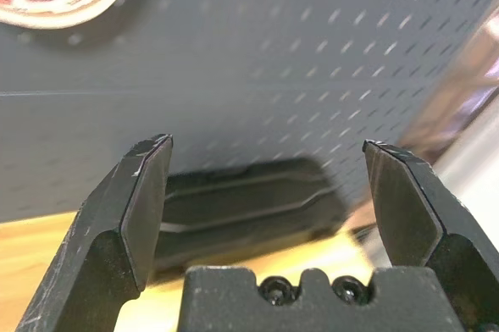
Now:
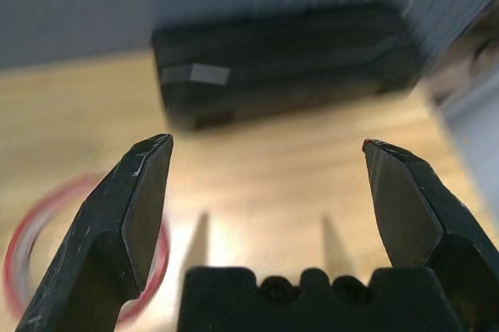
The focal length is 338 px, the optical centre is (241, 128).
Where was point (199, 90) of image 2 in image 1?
[158, 237]
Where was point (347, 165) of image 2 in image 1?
hidden
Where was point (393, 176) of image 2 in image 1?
on the gripper
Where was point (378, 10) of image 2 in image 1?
[303, 164]
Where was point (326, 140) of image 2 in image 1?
hidden
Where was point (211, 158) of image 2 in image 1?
[166, 305]
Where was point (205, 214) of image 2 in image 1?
out of view
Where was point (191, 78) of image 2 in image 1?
hidden
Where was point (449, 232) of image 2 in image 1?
on the gripper
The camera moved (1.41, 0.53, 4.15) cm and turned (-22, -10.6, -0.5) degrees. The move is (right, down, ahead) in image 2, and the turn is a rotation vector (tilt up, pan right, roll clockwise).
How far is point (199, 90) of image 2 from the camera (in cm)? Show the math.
Same point in image 1: (158, 237)
Lens distortion: small
With the camera's turn undone = (158, 237) rotated by (22, 10.6, 0.5) degrees = (225, 102)
Parallax in x = 225 - 199 = 26 px
Pixels from centre = 225 - 241 = -16 px
Depth = (focal length * move right - pixels from centre * move ahead) / parallax = (338 * 1.41 - (-16) * 4.15) / 26 = (476.58 - (-66.4)) / 26 = 542.98 / 26 = 20.9 cm
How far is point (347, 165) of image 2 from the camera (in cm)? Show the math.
Same point in image 1: hidden, so can't triangulate
Estimated depth ~ 23.4 cm
